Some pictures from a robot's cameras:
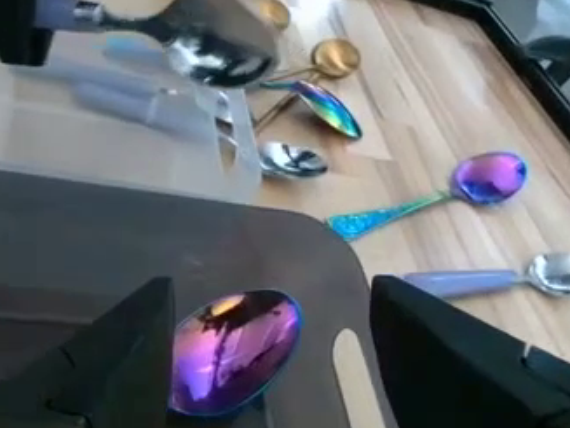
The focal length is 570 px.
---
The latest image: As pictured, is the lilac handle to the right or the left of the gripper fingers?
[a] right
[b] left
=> a
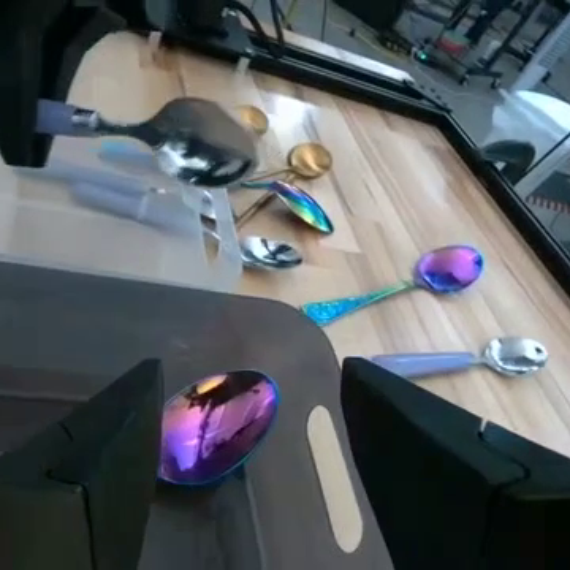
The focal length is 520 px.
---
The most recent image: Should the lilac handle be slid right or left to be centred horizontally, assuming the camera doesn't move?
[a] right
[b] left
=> b
